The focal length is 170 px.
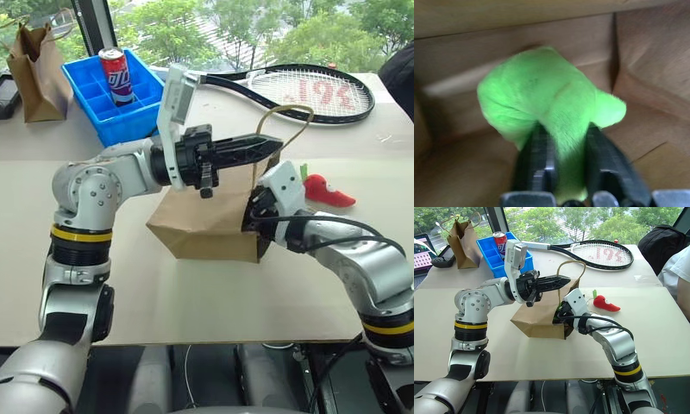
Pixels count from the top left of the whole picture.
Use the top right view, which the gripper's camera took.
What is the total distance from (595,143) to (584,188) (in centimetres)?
2.4

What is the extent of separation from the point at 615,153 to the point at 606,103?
0.042 metres

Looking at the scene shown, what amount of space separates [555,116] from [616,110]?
0.053 m

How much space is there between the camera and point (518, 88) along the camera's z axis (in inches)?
3.60

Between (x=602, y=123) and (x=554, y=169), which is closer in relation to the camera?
(x=554, y=169)

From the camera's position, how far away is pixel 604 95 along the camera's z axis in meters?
0.106

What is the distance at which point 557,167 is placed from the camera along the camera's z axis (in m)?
0.068

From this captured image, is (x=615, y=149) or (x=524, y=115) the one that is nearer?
(x=615, y=149)

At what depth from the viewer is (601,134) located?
0.073 meters

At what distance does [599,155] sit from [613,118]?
4.9 cm

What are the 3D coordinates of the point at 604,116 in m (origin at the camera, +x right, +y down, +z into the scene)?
(0.032, 0.008, 0.100)

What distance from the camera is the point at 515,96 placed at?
0.302ft

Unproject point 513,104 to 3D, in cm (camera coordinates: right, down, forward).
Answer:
(-2.0, 0.1, 9.4)

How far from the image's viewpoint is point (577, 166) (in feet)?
0.236

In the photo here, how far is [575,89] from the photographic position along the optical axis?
7.9 centimetres

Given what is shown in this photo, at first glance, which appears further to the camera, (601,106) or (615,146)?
(601,106)

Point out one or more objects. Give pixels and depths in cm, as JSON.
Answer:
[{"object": "green plush toy", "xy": [543, 92], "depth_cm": 8.0}]

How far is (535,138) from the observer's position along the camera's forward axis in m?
0.069
